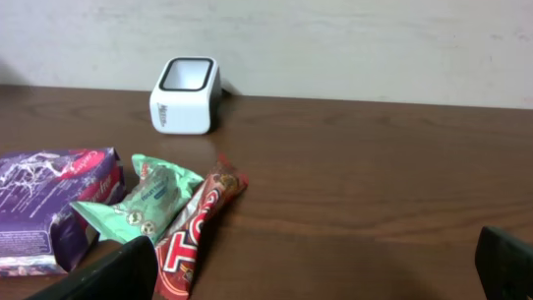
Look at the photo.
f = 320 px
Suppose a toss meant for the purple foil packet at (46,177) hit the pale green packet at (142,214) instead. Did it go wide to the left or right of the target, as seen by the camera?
right
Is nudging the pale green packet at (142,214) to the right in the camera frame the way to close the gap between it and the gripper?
yes
